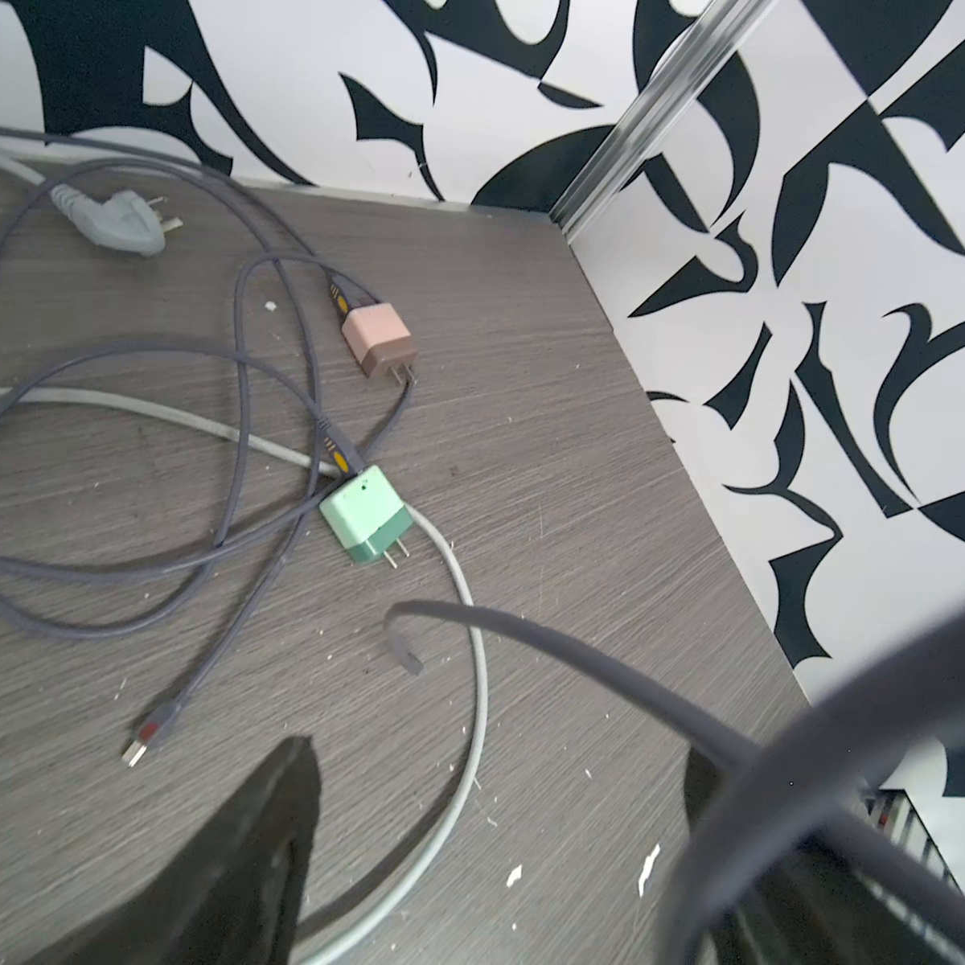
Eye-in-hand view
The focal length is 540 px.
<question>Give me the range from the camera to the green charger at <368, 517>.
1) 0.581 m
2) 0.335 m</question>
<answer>2)</answer>
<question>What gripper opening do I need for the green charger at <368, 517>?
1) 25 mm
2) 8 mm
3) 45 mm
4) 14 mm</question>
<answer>3)</answer>
